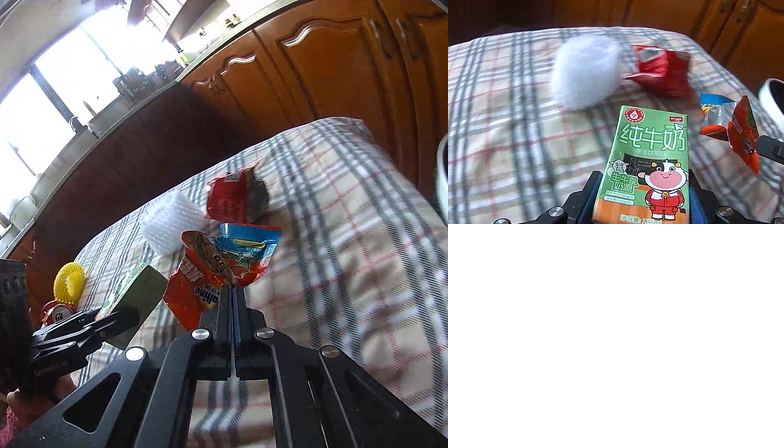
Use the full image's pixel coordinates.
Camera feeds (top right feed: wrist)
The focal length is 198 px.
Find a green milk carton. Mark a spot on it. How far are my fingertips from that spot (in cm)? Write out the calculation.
Where the fingertips would meet: at (640, 176), depth ≈ 13.1 cm
Green milk carton: at (647, 167), depth ≈ 10.3 cm
Forward = object depth - fingertip depth = 10.3 - 13.1 = -2.8 cm
Right of the fingertips ≈ 0.4 cm
Down from the fingertips ≈ -1.2 cm
Distance = √(forward² + right² + down²) = √((-2.8)² + 0.4² + (-1.2)²) = 3.1 cm
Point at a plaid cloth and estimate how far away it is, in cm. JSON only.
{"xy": [474, 138], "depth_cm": 13.3}
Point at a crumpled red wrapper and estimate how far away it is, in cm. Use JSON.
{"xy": [663, 71], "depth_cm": 21.1}
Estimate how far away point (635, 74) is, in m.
0.226
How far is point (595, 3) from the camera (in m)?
0.754
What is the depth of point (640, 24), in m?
0.748
